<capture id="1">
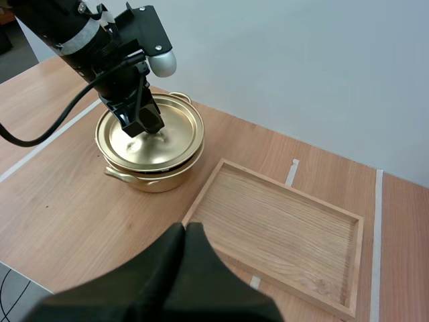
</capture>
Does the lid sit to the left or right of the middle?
left
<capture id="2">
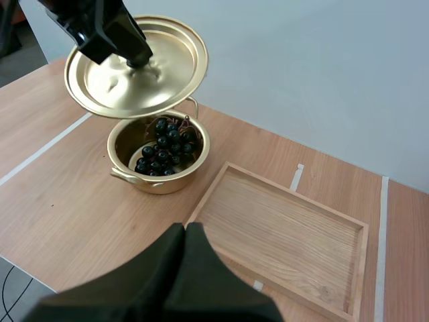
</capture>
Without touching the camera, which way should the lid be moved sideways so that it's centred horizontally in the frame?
right
